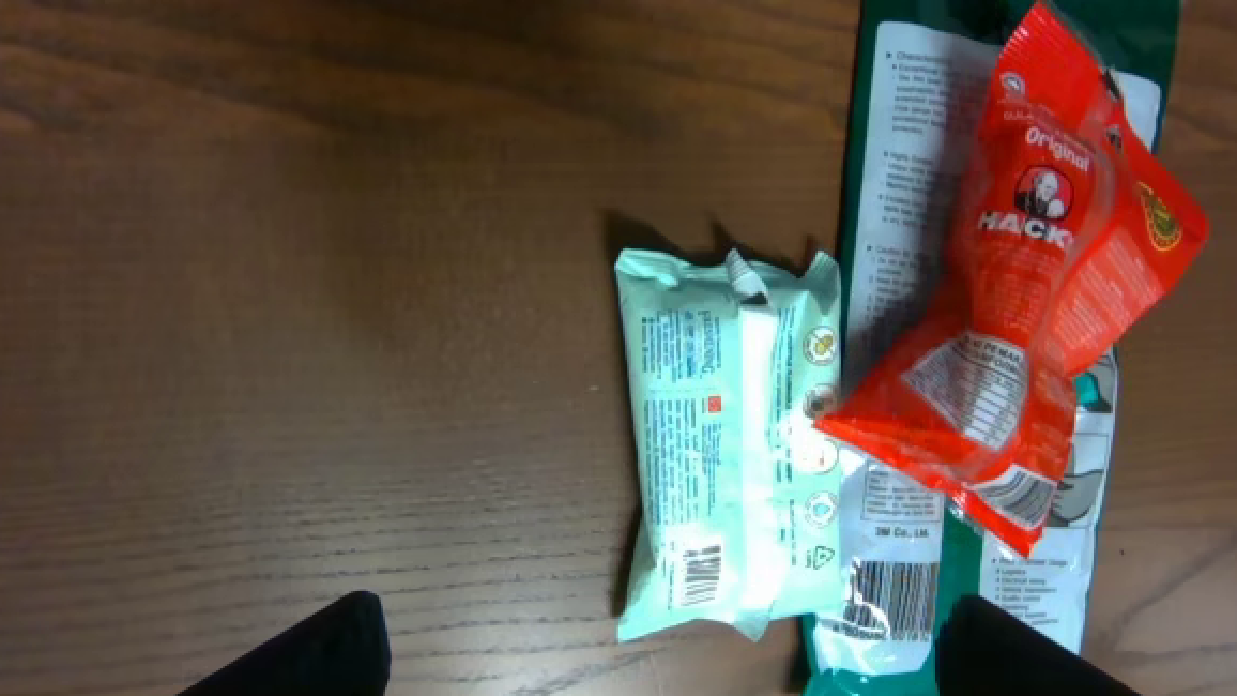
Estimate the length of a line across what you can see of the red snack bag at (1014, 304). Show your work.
True size: about 14.7 cm
Edge pixels: (918, 478), (1122, 111)
Size in pixels = sqrt((1122 - 918)^2 + (478 - 111)^2) = 420 px
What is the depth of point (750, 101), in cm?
24.3
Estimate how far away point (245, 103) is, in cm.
20.0
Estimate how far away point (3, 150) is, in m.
0.185
